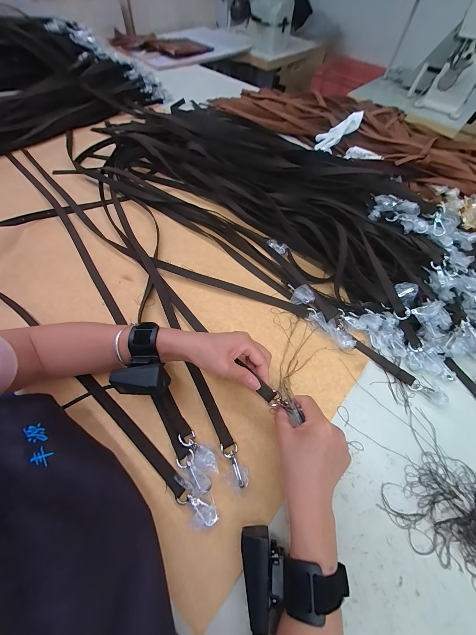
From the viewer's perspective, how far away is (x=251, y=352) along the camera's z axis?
306 mm

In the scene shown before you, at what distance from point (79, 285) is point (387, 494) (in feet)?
1.919

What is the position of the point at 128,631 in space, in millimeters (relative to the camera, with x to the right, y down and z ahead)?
(-82, 235, 174)

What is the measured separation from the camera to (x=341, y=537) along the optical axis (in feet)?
0.899

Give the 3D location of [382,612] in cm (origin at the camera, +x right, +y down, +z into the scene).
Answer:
(15.2, 31.0, 24.4)

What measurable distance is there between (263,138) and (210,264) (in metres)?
0.353

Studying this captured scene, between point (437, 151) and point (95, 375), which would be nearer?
point (95, 375)

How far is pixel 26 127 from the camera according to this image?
0.689 metres

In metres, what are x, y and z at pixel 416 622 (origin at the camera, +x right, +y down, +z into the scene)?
(0.186, 0.316, 0.241)

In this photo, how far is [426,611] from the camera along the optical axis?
24.5 centimetres

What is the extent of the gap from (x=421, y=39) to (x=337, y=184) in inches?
53.46

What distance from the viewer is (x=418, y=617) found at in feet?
0.796

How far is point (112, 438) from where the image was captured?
0.308m

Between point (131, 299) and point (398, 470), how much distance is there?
1.603ft

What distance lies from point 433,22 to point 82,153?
162.4 cm

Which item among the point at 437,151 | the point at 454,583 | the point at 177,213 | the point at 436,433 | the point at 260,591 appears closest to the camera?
the point at 260,591

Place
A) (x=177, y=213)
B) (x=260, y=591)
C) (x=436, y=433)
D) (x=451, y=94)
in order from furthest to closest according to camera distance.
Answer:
1. (x=451, y=94)
2. (x=177, y=213)
3. (x=436, y=433)
4. (x=260, y=591)

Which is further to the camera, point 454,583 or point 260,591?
point 454,583

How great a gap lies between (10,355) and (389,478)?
48.8 centimetres

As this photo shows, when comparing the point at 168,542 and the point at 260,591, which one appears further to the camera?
the point at 168,542

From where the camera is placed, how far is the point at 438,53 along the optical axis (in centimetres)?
99.8

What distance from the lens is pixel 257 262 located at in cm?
49.3

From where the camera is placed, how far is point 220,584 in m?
0.242
